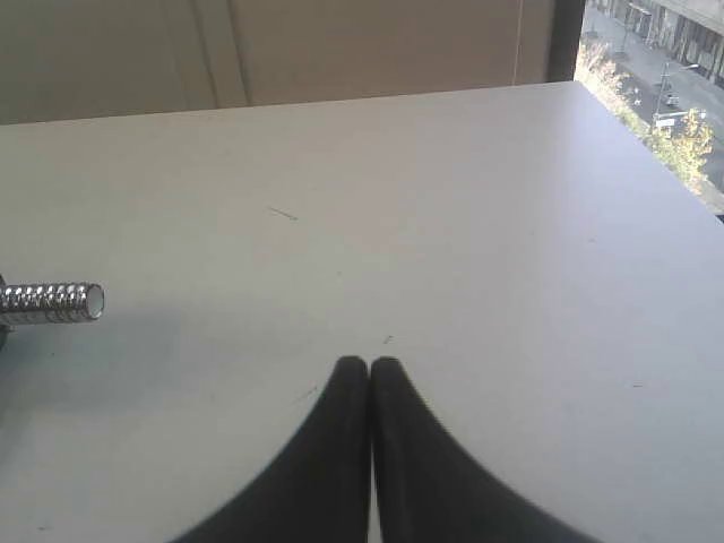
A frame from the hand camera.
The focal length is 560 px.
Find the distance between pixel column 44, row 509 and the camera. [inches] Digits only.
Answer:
10.5
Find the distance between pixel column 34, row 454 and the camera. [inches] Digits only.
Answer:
11.5
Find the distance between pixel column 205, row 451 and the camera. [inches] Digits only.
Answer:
11.3
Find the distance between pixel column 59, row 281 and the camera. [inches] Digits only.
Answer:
16.6
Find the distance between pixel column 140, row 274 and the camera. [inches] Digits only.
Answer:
16.6
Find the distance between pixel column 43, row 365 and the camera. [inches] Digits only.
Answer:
13.6
